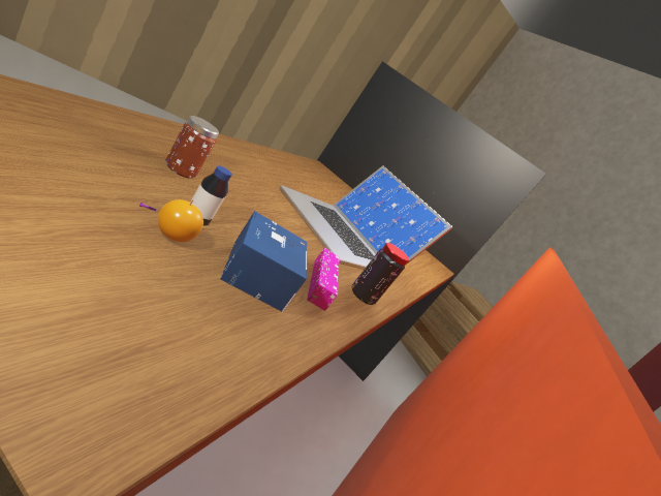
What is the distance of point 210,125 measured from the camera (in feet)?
2.98

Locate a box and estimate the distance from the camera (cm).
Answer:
[324, 279], 80.8 cm

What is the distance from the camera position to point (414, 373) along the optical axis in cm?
229.5

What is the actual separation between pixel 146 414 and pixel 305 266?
36.2 cm

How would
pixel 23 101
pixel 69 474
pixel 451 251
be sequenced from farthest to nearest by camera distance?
pixel 451 251 > pixel 23 101 > pixel 69 474

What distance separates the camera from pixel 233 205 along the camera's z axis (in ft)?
3.11

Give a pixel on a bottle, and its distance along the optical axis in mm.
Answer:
(212, 193), 754 mm

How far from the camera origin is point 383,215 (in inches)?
51.45

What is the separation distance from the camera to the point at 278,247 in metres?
0.71

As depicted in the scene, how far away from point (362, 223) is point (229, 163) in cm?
43.8

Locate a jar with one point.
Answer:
(192,147)

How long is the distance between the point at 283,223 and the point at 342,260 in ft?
0.56

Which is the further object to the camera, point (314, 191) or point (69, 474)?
point (314, 191)

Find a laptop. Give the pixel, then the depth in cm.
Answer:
[371, 219], 131.8 cm

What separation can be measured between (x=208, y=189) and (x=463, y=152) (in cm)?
122.4

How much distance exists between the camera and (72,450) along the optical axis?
0.34m

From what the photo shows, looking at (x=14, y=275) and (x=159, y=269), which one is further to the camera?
(x=159, y=269)

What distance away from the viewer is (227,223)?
33.59 inches

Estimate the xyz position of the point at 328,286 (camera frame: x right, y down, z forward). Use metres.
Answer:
(-0.003, 0.073, 0.793)

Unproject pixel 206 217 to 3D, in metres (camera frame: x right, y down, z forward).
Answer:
(-0.229, -0.056, 0.776)

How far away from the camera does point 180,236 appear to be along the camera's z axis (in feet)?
2.17
